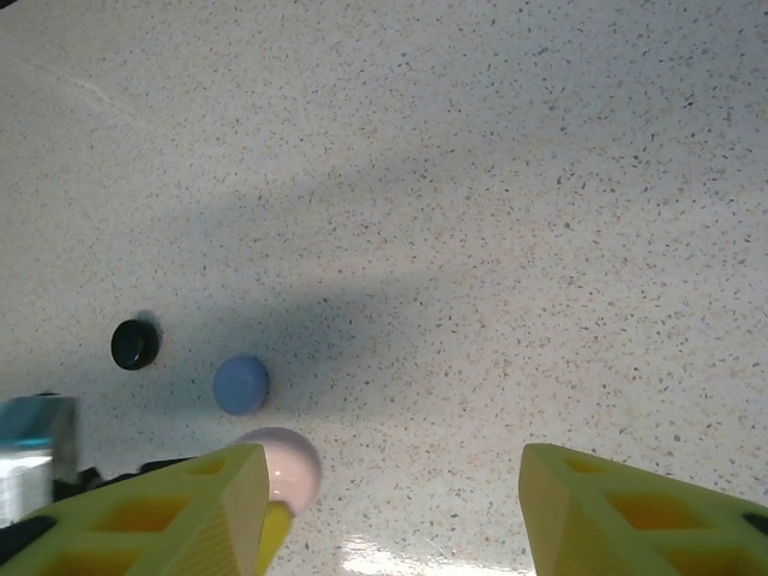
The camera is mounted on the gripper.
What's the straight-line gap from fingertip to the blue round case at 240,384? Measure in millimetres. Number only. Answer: 313
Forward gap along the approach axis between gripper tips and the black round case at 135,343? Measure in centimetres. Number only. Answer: 30.4
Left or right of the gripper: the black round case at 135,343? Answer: left
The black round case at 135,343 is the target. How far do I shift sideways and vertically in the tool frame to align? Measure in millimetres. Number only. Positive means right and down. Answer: -239, 166
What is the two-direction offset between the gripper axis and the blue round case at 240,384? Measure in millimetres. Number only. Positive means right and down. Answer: -120, 162
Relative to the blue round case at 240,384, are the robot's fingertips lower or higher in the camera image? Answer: lower
